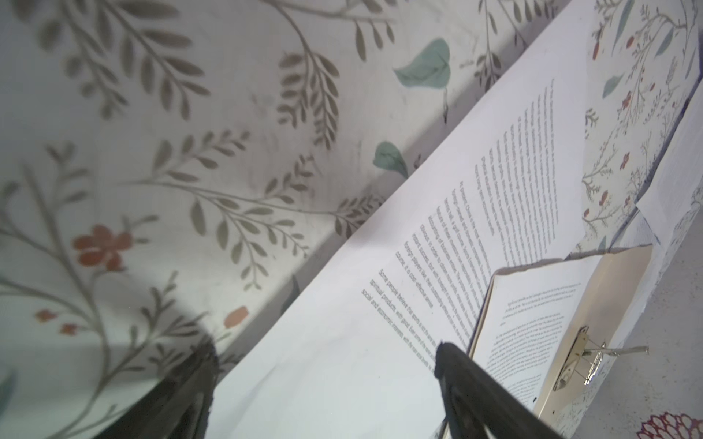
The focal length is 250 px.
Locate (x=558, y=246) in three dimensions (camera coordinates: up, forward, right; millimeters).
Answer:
(-24, 220, 205)

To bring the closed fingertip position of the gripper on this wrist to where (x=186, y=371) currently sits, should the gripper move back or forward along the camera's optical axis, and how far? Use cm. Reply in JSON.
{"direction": "back", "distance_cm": 1.7}

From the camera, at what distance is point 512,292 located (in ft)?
0.653

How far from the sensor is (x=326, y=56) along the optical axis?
0.272 ft

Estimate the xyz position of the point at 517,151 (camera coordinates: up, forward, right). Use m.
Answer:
(0.038, 0.150, 0.115)

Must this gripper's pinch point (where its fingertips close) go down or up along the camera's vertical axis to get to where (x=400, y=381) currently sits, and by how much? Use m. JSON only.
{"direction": "down", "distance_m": 0.050}

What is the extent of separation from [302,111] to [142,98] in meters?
0.045

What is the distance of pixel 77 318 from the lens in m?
0.071

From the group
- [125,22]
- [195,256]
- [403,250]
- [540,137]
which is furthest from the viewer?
[540,137]

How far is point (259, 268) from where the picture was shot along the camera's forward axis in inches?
3.65

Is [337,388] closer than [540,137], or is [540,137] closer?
[337,388]

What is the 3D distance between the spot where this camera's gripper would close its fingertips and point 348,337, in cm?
3.4

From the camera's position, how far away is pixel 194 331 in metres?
0.088

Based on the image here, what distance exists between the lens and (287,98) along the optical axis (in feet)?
0.265

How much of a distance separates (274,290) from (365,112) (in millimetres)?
75

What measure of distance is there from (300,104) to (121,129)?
5.0 centimetres

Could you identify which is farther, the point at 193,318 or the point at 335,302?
the point at 335,302

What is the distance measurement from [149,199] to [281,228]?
1.61 inches

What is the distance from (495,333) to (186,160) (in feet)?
0.821

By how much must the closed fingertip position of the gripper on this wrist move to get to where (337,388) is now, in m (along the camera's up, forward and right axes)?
(-0.036, 0.040, 0.005)

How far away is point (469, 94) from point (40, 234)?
6.41 inches

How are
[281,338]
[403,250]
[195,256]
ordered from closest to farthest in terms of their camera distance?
1. [195,256]
2. [281,338]
3. [403,250]

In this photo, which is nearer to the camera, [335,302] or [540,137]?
[335,302]

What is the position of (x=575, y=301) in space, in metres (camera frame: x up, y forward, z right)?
(-0.089, 0.281, 0.282)

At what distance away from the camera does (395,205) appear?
0.116 metres

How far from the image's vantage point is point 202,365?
0.082 meters

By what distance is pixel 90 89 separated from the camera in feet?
0.197
